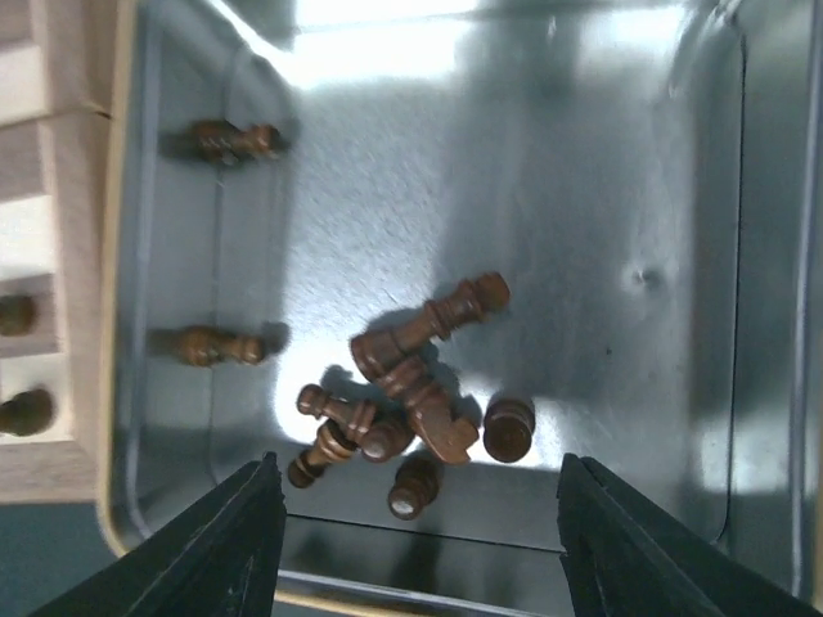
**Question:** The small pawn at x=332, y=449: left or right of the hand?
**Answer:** left

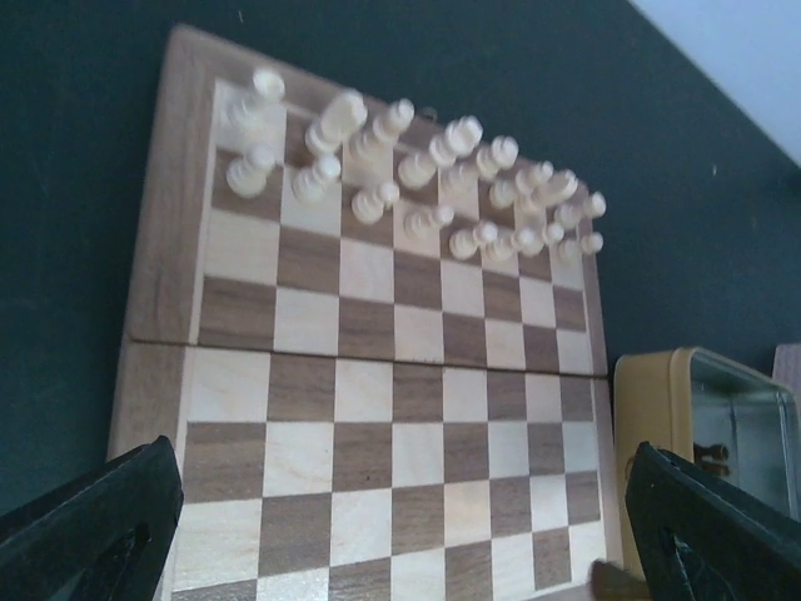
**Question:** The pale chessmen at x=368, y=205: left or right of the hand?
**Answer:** left

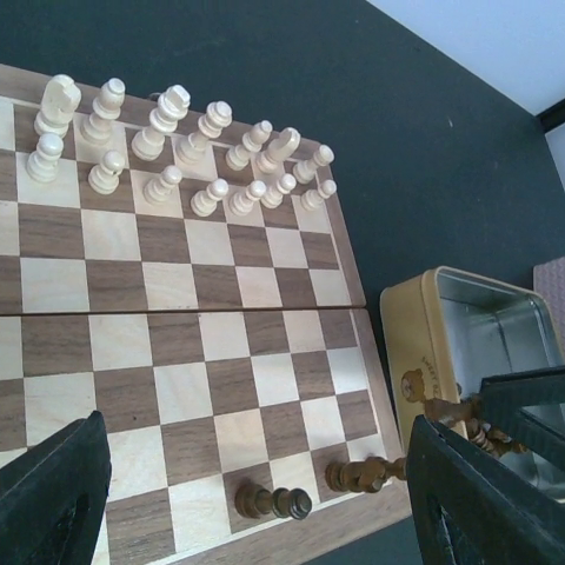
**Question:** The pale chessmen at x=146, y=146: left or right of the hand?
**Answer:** left

